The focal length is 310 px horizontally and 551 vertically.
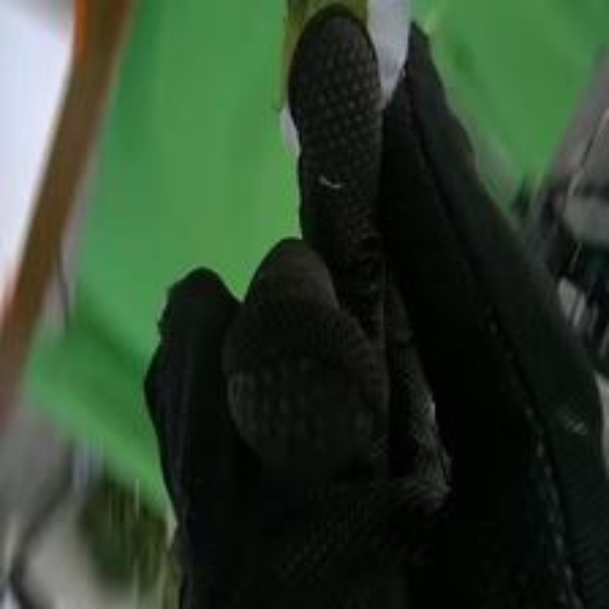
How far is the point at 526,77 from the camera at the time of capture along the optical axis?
1.178 metres

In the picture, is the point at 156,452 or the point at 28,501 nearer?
the point at 156,452

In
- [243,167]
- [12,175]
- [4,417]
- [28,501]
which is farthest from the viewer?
[28,501]

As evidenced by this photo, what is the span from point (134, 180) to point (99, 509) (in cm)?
217.5

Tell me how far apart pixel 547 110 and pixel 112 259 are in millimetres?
1706

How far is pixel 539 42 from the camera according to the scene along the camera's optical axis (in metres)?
1.154

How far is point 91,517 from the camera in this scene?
251.7 cm

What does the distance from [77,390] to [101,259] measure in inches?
13.31

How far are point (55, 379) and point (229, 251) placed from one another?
2.477 ft

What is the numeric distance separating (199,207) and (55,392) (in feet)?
2.381

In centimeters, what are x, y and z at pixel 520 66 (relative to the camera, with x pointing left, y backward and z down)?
(-82.1, -117.1, -51.1)

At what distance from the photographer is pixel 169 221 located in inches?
44.64

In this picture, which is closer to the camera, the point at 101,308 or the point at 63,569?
the point at 101,308

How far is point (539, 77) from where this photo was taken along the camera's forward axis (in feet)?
3.864

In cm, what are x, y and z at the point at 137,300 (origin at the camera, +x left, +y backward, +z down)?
(65.4, -117.5, -0.4)

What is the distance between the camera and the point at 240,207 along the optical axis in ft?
3.779

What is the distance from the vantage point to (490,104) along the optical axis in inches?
47.13

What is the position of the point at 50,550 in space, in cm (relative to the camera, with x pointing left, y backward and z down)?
(204.6, -242.5, 111.2)

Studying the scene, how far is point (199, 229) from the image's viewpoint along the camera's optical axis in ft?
3.775

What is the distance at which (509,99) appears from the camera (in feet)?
3.916

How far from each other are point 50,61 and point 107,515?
2.927m

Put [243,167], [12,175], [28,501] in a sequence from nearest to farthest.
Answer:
1. [12,175]
2. [243,167]
3. [28,501]
